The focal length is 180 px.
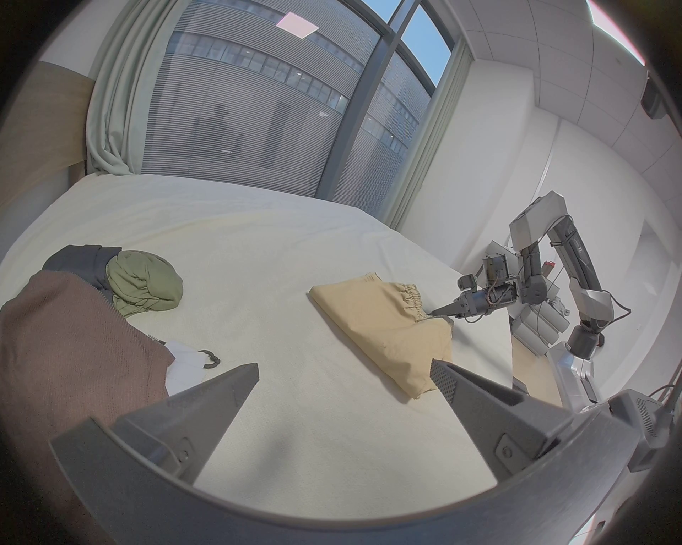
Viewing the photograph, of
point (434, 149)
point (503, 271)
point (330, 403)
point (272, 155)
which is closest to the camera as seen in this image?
point (330, 403)

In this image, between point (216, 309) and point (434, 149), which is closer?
point (216, 309)

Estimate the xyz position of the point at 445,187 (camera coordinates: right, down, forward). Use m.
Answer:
(1.146, -0.942, 1.739)

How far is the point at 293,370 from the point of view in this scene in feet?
0.691

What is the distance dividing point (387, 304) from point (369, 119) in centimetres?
160.3

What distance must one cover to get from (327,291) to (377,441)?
0.244 m

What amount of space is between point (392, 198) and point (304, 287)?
1.720 m

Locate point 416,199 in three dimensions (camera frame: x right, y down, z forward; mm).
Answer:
(871, -852, 1959)

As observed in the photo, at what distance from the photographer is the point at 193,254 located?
29.8 centimetres

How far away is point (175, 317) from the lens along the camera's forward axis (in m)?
0.192

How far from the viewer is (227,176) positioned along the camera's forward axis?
0.978 meters

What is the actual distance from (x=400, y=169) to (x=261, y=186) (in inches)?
51.97

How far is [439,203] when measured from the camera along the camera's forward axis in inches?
71.40

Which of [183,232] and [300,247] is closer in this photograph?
[183,232]

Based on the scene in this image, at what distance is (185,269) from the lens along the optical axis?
26.2 cm

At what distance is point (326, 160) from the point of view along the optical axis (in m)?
1.364

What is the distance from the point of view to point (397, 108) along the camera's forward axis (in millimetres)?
1309

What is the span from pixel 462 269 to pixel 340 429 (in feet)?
8.662

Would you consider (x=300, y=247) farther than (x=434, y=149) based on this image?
No

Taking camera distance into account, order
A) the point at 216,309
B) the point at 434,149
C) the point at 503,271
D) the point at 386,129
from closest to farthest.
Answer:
the point at 216,309 → the point at 503,271 → the point at 386,129 → the point at 434,149

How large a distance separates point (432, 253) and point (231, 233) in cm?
205.2

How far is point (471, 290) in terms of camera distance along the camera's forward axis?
0.352 m

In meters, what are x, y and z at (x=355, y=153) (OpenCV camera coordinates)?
(0.117, -1.005, 1.373)
